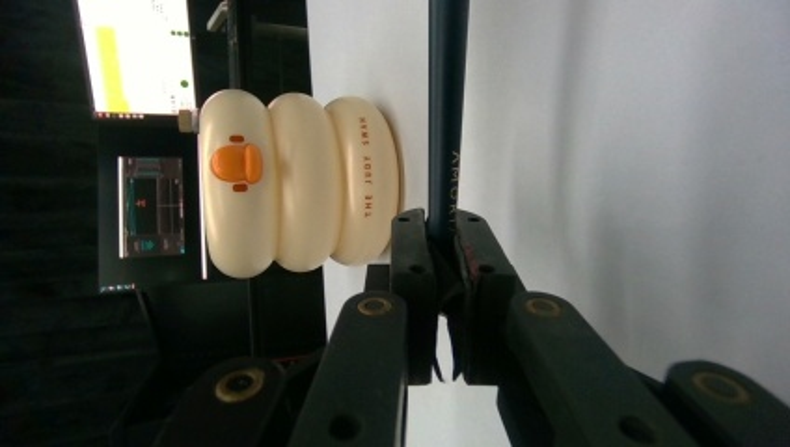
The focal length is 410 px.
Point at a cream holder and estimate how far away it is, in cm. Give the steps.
Location: (300, 172)
Edges: (202, 183), (397, 183)
Apparent size = 397 - 202 = 195 px
Physical size ≈ 9.4 cm
Distance = focal length × physical size / apparent size = 410 × 9.4 / 195 = 19.8 cm
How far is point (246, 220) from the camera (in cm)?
18.9
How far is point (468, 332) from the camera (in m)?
0.08
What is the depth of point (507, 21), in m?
0.13
